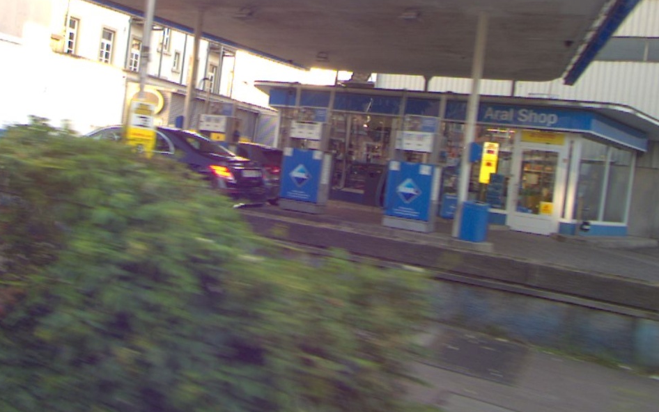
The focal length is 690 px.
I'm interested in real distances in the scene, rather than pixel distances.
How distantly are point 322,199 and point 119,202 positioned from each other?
406 inches

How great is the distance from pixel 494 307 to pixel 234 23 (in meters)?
10.7

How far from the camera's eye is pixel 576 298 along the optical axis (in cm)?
640

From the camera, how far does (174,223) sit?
300 centimetres

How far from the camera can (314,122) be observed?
13.6 meters

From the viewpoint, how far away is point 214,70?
1822 inches

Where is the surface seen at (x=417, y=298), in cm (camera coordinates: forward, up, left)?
(687, -84, -80)

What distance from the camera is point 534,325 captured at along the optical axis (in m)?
6.55

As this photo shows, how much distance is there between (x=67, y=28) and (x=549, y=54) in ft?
64.5

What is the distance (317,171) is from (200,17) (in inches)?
170

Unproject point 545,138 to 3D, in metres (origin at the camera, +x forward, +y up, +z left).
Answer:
(18.87, 1.70, -5.43)

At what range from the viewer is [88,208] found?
3.18 metres

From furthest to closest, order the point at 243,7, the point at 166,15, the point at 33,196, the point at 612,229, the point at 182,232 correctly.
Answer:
1. the point at 612,229
2. the point at 166,15
3. the point at 243,7
4. the point at 33,196
5. the point at 182,232

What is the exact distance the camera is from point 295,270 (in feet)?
24.2

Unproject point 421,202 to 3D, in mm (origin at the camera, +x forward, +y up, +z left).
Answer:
(12560, 85, -1553)

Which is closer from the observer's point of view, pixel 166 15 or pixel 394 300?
pixel 394 300

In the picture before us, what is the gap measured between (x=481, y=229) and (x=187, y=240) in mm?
9701

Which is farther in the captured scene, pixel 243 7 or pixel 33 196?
pixel 243 7

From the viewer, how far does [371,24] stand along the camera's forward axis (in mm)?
14221

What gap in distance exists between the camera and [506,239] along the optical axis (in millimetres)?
16264

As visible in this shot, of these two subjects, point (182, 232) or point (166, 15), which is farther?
point (166, 15)

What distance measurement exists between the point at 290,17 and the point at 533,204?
1086cm

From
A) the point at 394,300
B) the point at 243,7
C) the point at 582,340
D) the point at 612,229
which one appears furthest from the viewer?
the point at 612,229
